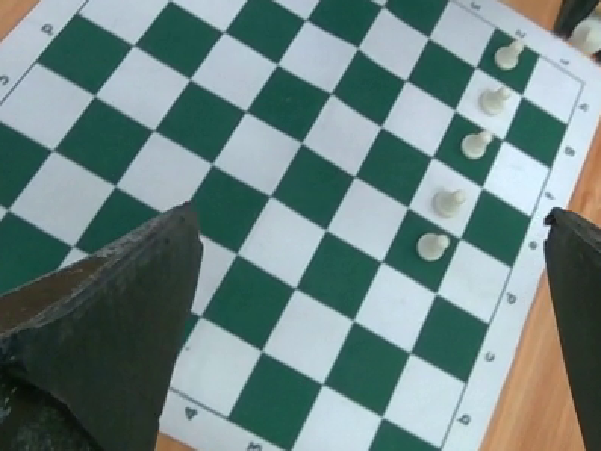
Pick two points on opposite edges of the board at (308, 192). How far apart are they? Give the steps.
True size ≈ 33.5 cm
Opposite edges: (6, 36), (528, 306)
Size in the image = sqrt((528 - 6)^2 + (306 - 36)^2) = 588 px
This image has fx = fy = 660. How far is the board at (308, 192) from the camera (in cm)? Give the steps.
Depth = focal length * true size / size in the image = 660 * 33.5 / 588 = 37.6 cm
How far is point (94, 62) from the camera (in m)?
0.365
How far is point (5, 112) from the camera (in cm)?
34.3
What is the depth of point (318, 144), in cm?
38.8
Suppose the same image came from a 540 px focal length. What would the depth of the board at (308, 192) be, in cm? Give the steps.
Depth = focal length * true size / size in the image = 540 * 33.5 / 588 = 30.8 cm
